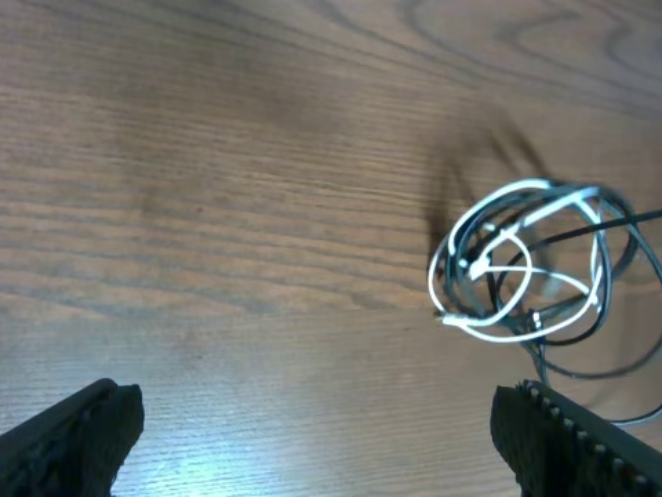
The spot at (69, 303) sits 27.0 centimetres from the camera.
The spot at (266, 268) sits 31.8 centimetres from the camera.
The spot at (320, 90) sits 34.3 centimetres from the camera.
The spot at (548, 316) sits 41.5 centimetres from the camera.
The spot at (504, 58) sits 41.5 centimetres from the camera.
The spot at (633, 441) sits 6.8 centimetres from the camera.
